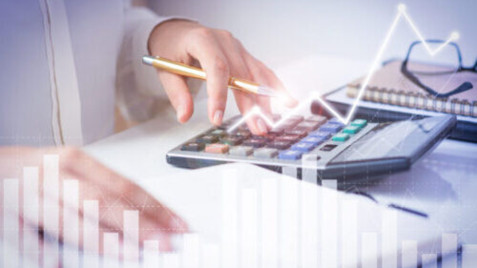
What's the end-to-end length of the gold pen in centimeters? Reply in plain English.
The span of the gold pen along its longest direction is 12.1 centimetres.

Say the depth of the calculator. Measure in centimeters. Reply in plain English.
The camera is separated from the calculator by 61.3 centimetres.

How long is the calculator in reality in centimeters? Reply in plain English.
The estimated length of the calculator is 22.1 centimetres.

